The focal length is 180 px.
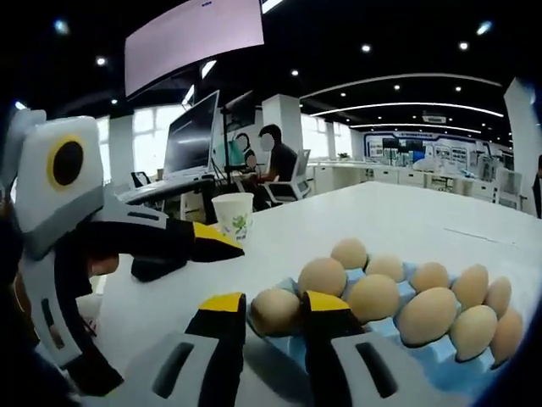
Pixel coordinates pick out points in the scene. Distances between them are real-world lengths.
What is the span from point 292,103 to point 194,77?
2.537m

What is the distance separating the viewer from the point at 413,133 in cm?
439.7

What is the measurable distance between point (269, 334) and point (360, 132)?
263.23 inches

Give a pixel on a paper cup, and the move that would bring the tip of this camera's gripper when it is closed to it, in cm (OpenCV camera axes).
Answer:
(232, 216), offset (-7.8, -4.6, 15.3)

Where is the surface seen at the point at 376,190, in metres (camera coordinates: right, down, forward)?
(0.452, -0.089, 0.694)

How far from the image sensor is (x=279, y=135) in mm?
1800

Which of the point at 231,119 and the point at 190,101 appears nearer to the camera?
the point at 231,119

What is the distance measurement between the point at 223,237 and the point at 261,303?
6.1cm

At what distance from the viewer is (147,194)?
31.8 cm

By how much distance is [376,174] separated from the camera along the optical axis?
7.659ft

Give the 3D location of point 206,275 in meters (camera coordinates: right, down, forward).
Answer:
(-0.092, 0.089, 0.220)

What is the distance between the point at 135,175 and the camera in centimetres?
155.5

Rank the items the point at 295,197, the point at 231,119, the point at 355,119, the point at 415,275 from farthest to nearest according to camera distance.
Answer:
the point at 355,119
the point at 295,197
the point at 231,119
the point at 415,275

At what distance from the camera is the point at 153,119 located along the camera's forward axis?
3.170 m

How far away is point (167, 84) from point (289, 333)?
4.473 m

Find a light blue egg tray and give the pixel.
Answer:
(440, 373)

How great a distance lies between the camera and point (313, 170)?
10.632 ft

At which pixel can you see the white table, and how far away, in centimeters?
(406,220), 33.7 centimeters

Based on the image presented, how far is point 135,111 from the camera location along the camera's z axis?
9.110ft

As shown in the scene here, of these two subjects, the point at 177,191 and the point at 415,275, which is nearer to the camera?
the point at 415,275
